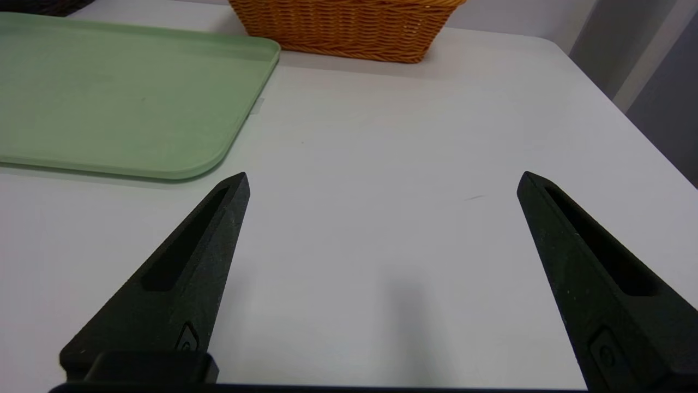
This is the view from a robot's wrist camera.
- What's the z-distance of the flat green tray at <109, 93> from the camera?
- 0.338 metres
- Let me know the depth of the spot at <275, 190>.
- 0.263 metres
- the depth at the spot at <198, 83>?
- 0.364 metres
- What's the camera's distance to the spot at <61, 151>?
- 0.272 metres
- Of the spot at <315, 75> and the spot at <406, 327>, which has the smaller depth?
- the spot at <406, 327>
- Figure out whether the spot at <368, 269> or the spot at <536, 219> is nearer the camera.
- the spot at <536, 219>
